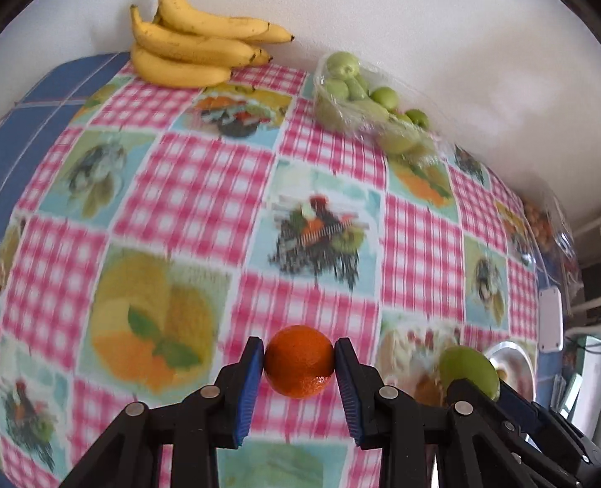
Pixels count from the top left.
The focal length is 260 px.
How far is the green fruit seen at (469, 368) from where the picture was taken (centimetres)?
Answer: It's about 11.3 centimetres away.
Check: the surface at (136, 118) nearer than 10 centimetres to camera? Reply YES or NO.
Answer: NO
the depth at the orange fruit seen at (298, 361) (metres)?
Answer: Close to 0.103 metres.
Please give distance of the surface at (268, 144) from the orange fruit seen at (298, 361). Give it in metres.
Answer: Around 0.217 metres, point to point.
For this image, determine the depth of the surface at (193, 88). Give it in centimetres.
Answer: Its depth is about 26.6 centimetres.
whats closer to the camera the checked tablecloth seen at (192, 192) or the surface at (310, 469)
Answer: Closer: the surface at (310, 469)
